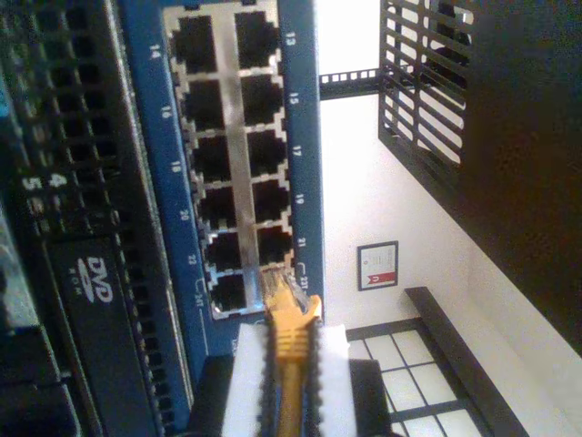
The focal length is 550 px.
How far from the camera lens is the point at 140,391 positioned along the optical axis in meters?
0.167

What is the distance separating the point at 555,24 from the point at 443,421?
3850 millimetres

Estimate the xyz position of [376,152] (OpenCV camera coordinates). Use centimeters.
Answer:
(56.2, -45.5, 393.6)

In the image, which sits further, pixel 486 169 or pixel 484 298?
pixel 484 298

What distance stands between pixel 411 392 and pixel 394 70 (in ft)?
12.012

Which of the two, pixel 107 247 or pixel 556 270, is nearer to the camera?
pixel 107 247

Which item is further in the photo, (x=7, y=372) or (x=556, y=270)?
(x=556, y=270)

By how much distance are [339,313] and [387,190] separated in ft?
4.058

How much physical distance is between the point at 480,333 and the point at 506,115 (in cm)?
422.6

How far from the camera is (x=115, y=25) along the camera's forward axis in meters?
0.123

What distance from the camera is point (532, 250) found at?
13.30 inches

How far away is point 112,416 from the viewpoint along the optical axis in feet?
0.554

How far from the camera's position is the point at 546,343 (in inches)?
148.96

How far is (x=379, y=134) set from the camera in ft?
2.083

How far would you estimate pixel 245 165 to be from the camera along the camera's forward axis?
0.497 ft

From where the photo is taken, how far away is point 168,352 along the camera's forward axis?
0.532 feet

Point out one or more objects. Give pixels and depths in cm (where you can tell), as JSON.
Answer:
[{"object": "blown-out bright wall", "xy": [364, 182], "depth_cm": 403.0}, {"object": "thin yellow-orange cable", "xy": [291, 365]}]

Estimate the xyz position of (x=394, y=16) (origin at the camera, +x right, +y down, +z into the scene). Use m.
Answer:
(0.095, -0.196, 0.548)
